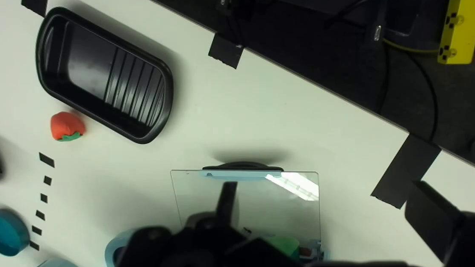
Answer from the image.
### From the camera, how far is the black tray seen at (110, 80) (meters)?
0.547

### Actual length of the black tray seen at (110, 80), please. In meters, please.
0.253

